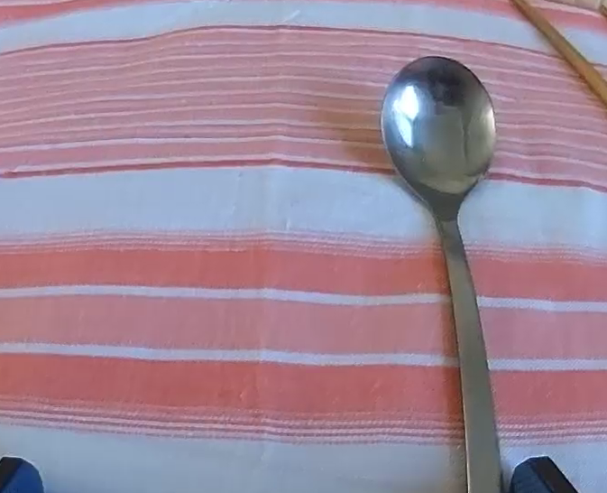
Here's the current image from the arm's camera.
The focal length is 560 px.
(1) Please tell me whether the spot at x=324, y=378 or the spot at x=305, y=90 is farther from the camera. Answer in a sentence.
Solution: Given the spot at x=324, y=378 and the spot at x=305, y=90, the farther one from the lens is the spot at x=305, y=90.
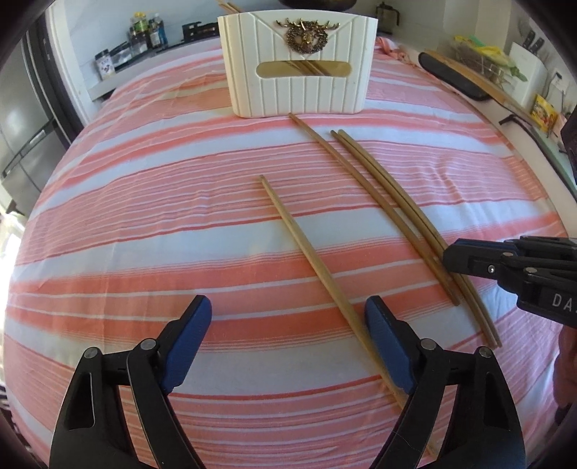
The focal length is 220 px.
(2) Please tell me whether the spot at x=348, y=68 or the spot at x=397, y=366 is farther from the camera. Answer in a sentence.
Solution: Given the spot at x=348, y=68 and the spot at x=397, y=366, the farther one from the lens is the spot at x=348, y=68.
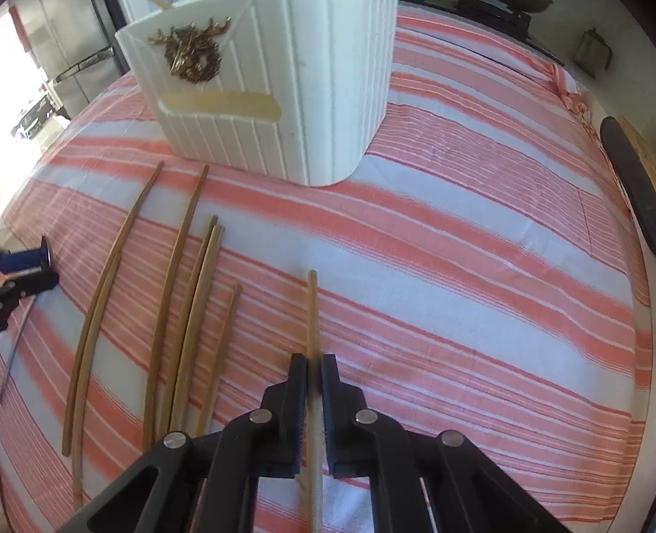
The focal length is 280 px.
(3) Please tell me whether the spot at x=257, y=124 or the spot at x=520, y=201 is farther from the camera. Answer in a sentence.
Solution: Given the spot at x=257, y=124 and the spot at x=520, y=201, the farther one from the lens is the spot at x=520, y=201.
